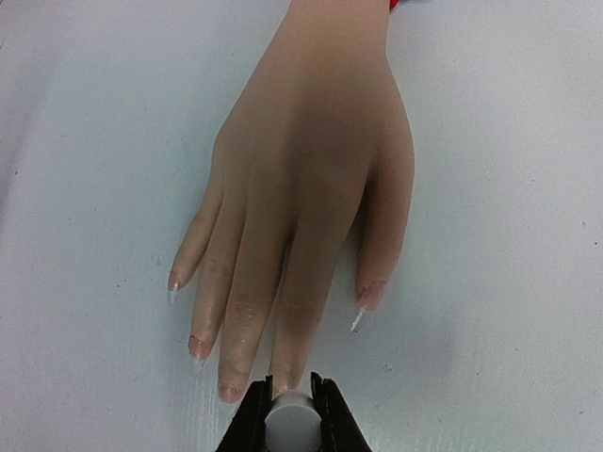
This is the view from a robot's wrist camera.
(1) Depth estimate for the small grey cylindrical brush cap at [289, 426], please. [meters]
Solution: 0.071 meters
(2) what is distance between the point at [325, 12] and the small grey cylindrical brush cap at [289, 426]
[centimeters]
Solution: 15.6 centimeters
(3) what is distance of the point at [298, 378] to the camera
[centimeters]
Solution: 11.9 centimeters
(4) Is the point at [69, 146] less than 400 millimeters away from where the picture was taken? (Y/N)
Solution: Y
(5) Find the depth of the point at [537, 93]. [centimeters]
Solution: 13.7 centimeters
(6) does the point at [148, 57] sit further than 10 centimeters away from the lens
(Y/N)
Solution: Y
